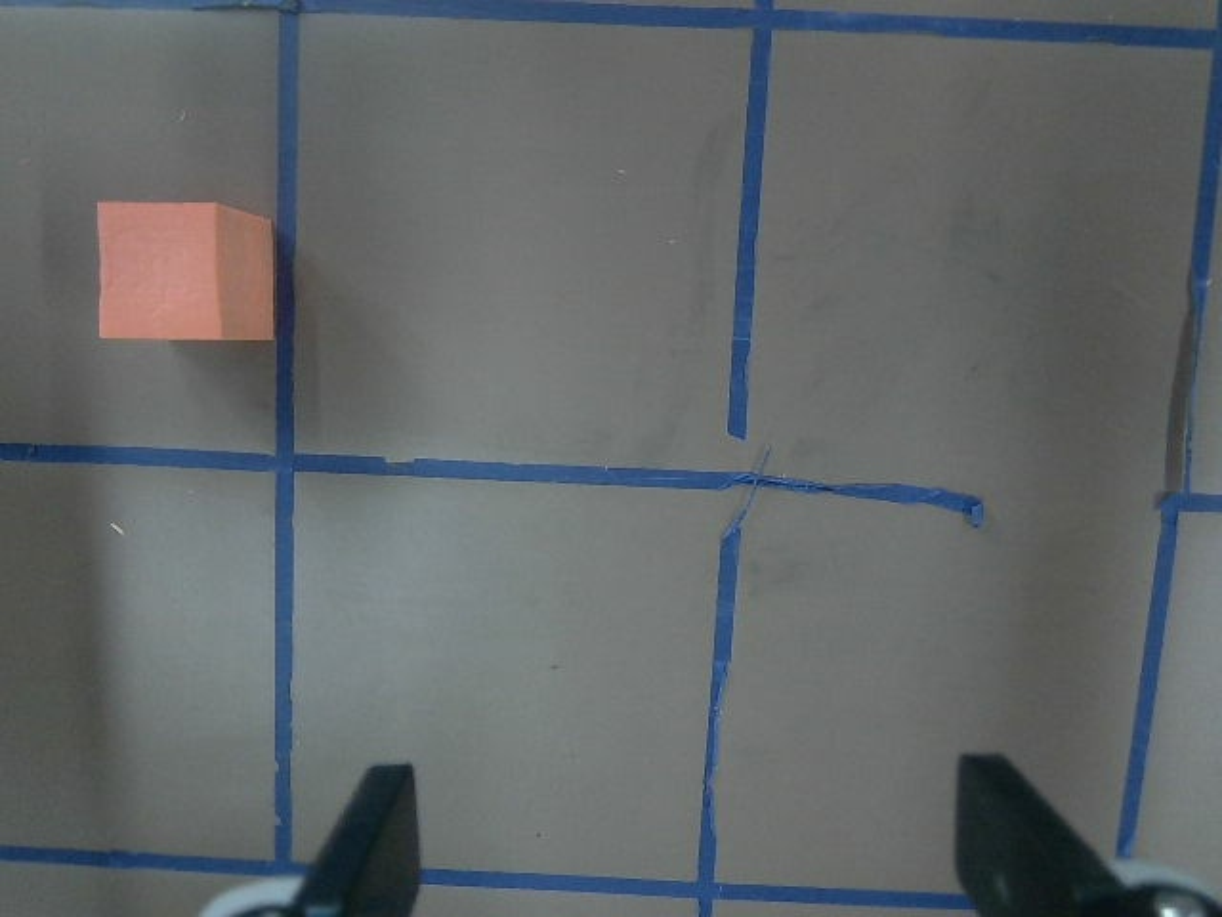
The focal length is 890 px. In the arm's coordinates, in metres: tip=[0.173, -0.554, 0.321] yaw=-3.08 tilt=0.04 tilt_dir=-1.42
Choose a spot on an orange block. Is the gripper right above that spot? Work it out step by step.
Orange block: at (184, 266)
Where the gripper would land: (644, 531)
Gap right in the image ~ -0.213 m
Gap up in the image ~ 0.137 m
Image right, in the arm's axes = (cos(yaw), sin(yaw)) = (cos(-3.08), sin(-3.08)) = (-0.998, -0.062)
Image up, in the arm's axes = (-sin(yaw), cos(yaw)) = (0.062, -0.998)
Move = gap right * image right + gap up * image up = -0.213 * (-0.998, -0.062) + 0.137 * (0.062, -0.998) = (0.221, -0.124) m
Target = tip + move = (0.173, -0.554) + (0.221, -0.124) = (0.394, -0.678) m
Length of the move = sqrt(0.221**2 + (-0.124)**2) = 0.253 m
Lined up (within 0.02 m)? 0.253 >= 0.02, so no
